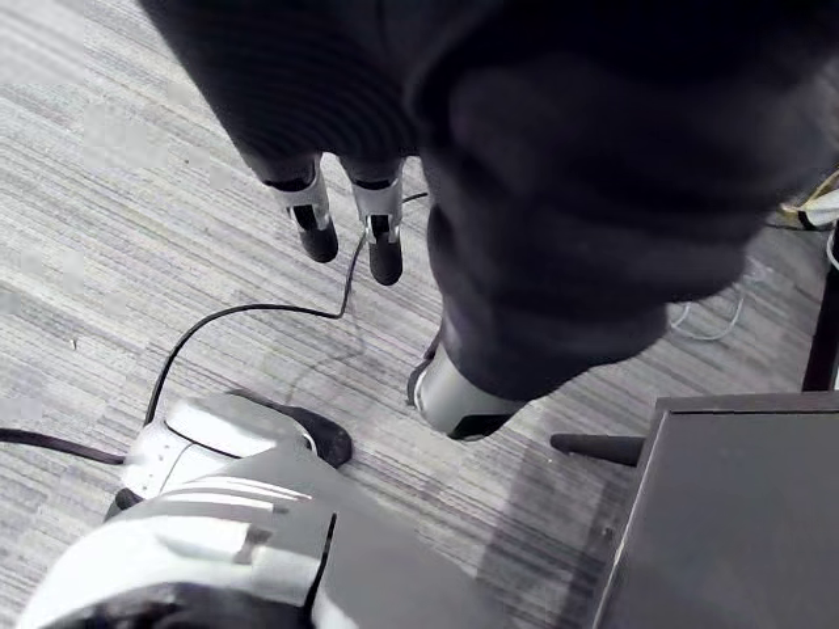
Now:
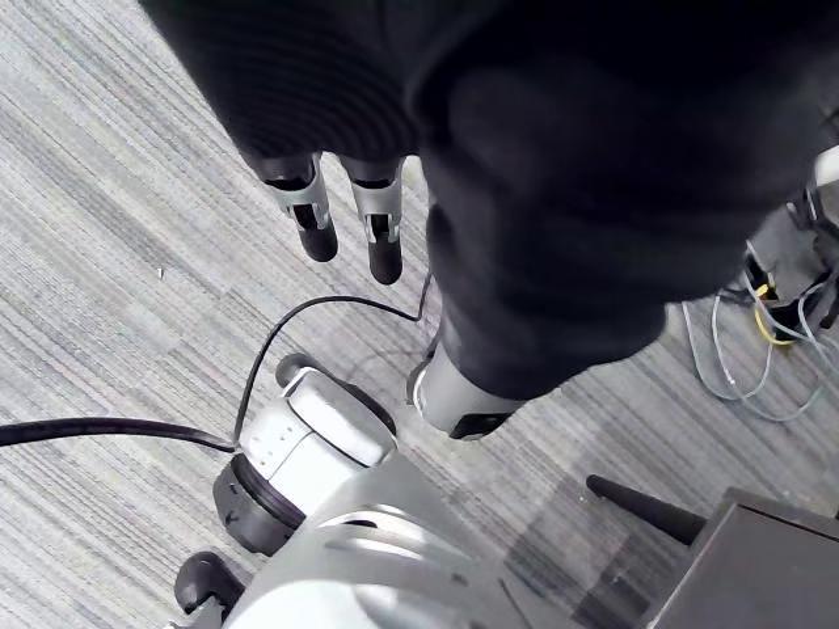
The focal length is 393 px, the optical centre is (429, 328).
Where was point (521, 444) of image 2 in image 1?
hidden
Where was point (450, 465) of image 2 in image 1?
[415, 462]
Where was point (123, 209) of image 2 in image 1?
[24, 290]
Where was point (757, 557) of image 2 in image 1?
[687, 453]
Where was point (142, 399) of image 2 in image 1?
[80, 475]
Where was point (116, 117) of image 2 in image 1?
[0, 204]
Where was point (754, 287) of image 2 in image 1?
hidden
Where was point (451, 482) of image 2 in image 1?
[420, 478]
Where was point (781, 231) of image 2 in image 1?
hidden
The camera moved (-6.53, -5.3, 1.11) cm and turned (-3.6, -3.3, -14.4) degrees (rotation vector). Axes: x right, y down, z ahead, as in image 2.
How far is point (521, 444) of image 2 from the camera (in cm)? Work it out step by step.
Same point in image 1: hidden, so can't triangulate
Estimated depth: about 63.3 cm
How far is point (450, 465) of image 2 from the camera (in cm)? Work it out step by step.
Same point in image 1: (415, 462)
Lens distortion: small
Corrected for the turn = (415, 462) rotated by (3.6, 3.3, 14.4) degrees = (408, 430)
Shift in x = 408 - 450 = -42 px
Pixels from centre = 408 - 429 = -21 px
Depth = (focal length * move right - pixels from centre * move ahead) / shift = (393 * (-6.53) - (-21) * 1.11) / (-42) = (-2566.29 - (-23.31)) / (-42) = -2542.98 / (-42) = 60.5 cm
